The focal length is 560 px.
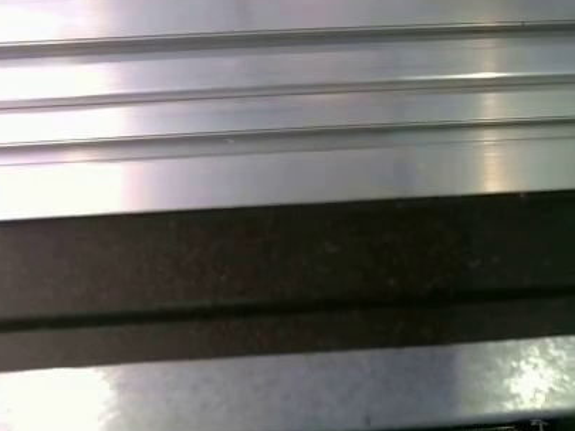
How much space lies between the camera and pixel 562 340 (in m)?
0.043

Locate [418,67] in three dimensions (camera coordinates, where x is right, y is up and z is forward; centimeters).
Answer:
(5.1, 5.7, 21.9)

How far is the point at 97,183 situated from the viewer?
8.66 inches

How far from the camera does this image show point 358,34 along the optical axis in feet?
0.727

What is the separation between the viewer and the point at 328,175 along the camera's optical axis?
218 mm

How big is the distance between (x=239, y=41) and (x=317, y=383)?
19.8 centimetres

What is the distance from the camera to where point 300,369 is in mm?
43

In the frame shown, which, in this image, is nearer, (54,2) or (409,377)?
(409,377)

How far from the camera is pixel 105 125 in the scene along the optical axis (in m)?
0.221

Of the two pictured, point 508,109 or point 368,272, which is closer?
point 368,272

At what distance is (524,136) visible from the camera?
0.217 metres

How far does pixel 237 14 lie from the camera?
22.4cm

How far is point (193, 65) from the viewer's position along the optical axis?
22.2 centimetres

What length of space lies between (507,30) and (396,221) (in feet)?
0.683

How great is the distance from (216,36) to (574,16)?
5.54 inches

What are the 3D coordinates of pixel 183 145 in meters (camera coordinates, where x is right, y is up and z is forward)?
(-0.039, 0.026, 0.220)

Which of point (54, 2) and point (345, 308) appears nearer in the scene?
point (345, 308)

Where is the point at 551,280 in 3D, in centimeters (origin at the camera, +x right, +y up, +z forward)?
(2.1, -0.5, 4.2)

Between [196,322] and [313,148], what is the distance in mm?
179

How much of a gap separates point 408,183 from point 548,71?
7.1cm
